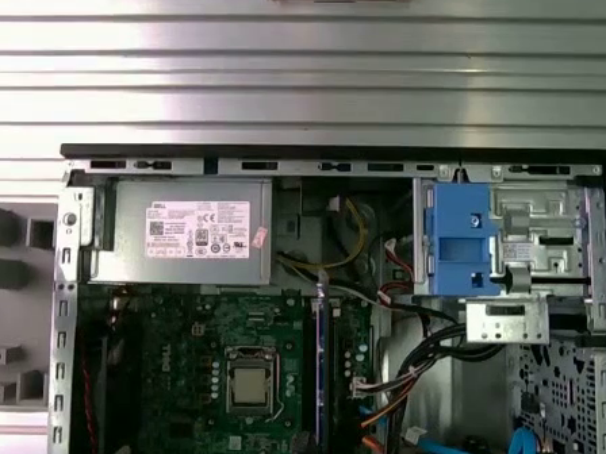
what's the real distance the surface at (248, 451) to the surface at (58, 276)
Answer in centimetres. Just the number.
25.7
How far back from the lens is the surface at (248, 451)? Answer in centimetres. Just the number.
51.1
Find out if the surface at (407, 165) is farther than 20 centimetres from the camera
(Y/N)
Y
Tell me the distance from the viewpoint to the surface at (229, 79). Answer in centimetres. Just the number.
57.7
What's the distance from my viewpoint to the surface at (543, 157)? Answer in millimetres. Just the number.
396
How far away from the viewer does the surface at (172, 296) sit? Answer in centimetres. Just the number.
53.2
